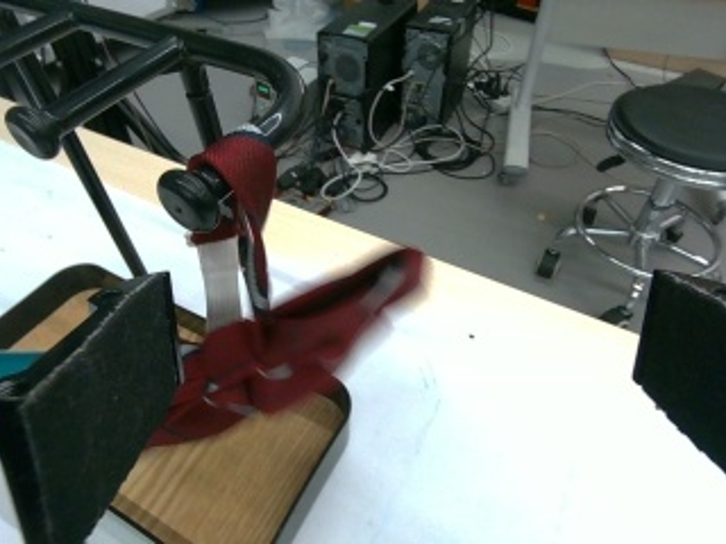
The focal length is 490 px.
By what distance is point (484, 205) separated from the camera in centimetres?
144.4

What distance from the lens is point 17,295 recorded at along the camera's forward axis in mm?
312

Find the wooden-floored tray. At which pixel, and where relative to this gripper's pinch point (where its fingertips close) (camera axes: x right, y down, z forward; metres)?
[248, 477], offset (-0.061, 0.091, 0.118)

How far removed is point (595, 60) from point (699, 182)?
1.551 meters

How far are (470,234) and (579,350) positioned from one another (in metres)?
1.082

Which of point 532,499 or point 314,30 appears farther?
point 314,30

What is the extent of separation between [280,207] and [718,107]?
99.2 centimetres

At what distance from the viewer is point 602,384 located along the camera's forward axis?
0.281 metres

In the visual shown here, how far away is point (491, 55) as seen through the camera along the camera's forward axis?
6.845ft

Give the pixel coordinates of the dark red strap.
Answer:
[271,341]

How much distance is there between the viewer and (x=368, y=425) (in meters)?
0.260

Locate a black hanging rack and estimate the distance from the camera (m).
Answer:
(100, 85), 0.119 m

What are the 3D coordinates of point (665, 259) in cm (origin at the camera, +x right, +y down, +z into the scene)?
(74.1, -3.0, 121.5)

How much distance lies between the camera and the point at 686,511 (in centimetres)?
23.2

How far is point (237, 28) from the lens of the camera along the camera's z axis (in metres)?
2.307

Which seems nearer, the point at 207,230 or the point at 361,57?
the point at 207,230

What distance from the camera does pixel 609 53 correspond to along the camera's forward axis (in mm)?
2135

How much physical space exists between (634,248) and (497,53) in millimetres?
1267

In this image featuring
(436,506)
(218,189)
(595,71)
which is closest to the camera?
(218,189)

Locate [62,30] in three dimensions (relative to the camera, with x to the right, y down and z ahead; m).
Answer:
(-0.091, -0.073, 0.147)
